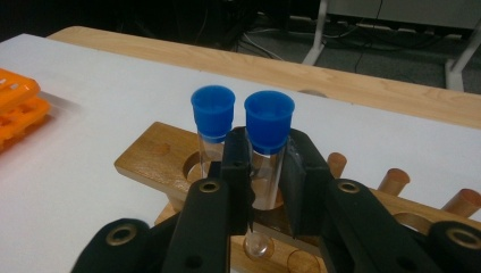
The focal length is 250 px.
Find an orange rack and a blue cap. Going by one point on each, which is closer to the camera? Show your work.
Orange rack: at (24, 109), depth ≈ 26.0 cm
Blue cap: at (268, 105), depth ≈ 7.4 cm
Comparison: 7.4 < 26.0
Answer: blue cap
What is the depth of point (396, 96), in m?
0.314
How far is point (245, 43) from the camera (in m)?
1.763
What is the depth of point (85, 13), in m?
1.245
